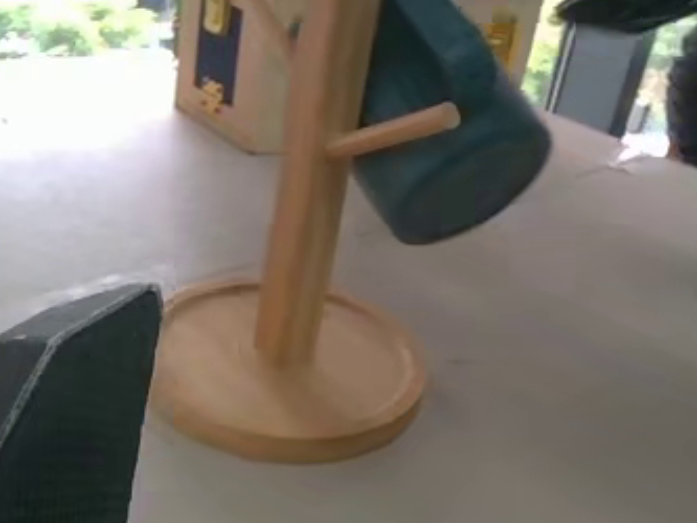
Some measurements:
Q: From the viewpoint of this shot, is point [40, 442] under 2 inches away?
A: no
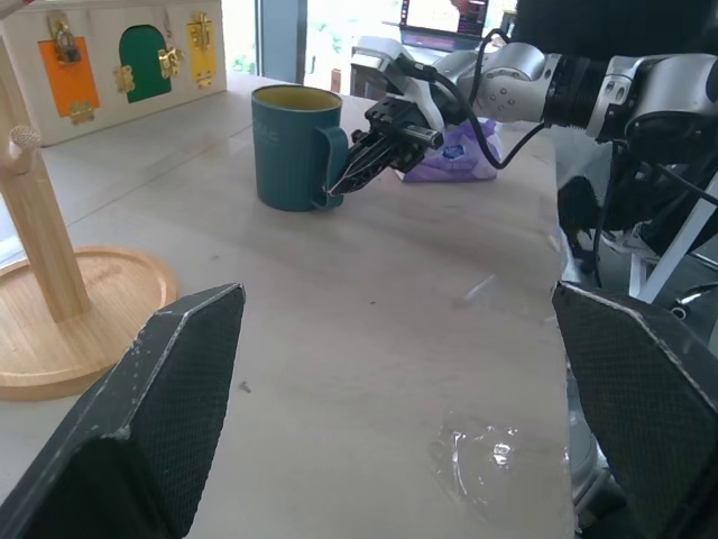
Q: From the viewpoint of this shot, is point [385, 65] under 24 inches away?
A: yes
